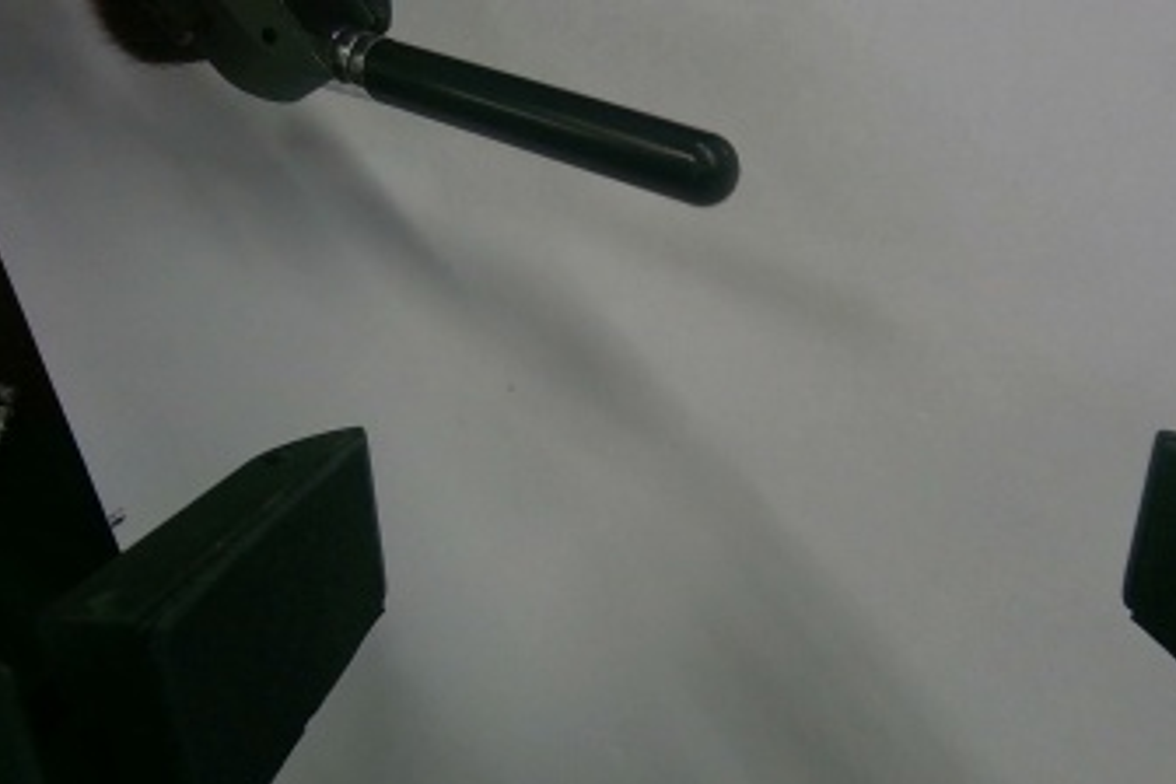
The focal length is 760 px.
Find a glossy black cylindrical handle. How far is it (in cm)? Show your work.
Location: (659, 155)
Endpoints: (540, 152), (559, 89)
Size in pixels = √((559 - 540)² + (152 - 89)²) = 66 px
Real size ≈ 1.1 cm
Distance = focal length × real size / size in pixels = 760 × 1.1 / 66 = 12.7 cm
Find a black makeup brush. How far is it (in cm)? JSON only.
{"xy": [285, 43], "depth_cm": 13.8}
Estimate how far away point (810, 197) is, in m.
0.19
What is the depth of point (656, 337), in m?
0.18
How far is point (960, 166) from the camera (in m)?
0.20
